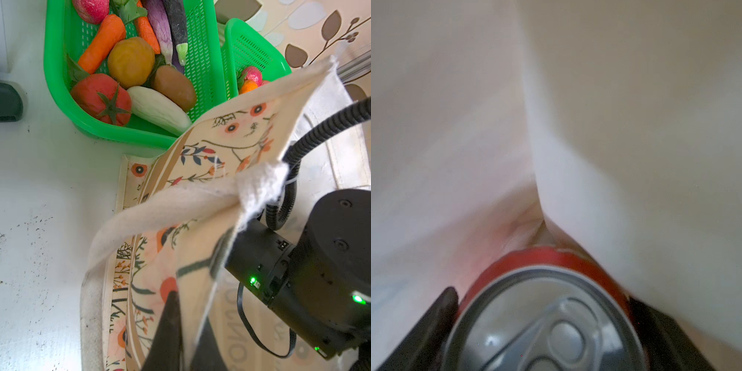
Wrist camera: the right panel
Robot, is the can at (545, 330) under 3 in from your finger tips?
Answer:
yes
